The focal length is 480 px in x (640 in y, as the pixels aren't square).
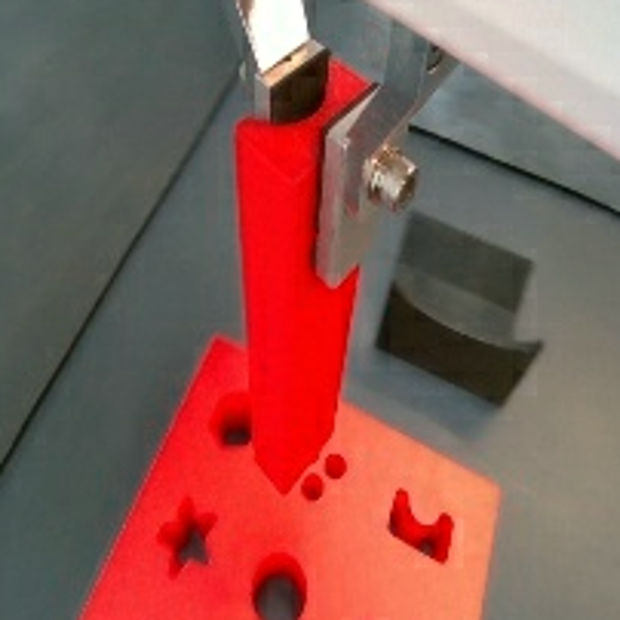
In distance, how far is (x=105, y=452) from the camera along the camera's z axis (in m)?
0.38

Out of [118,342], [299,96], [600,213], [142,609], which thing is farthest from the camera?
[600,213]

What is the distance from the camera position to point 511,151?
1.801 feet

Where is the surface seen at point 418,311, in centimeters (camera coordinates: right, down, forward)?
(8.7, 0.1, 39.2)

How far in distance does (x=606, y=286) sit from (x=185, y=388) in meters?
0.42

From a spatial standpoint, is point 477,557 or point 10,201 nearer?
point 477,557

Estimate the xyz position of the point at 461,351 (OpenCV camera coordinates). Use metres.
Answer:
(0.124, 0.026, 0.402)

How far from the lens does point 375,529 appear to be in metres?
0.32

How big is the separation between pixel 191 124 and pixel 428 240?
0.27 metres

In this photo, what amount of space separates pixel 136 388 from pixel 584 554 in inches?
14.74

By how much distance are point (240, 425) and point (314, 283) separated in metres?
0.25

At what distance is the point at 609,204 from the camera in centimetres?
53.6

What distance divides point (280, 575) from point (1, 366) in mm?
249

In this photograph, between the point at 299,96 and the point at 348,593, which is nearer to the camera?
the point at 299,96

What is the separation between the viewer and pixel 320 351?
0.18 meters

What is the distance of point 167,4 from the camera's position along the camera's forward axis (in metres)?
0.48

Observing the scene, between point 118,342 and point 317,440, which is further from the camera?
point 118,342

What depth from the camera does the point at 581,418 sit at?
0.43m

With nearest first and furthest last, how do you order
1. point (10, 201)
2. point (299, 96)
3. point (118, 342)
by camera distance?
point (299, 96) < point (10, 201) < point (118, 342)

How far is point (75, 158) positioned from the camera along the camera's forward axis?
1.339 feet

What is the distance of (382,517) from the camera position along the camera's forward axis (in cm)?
32.7

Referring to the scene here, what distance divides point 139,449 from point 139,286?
0.410 feet

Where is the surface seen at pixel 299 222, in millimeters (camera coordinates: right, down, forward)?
(-3, -18, 131)
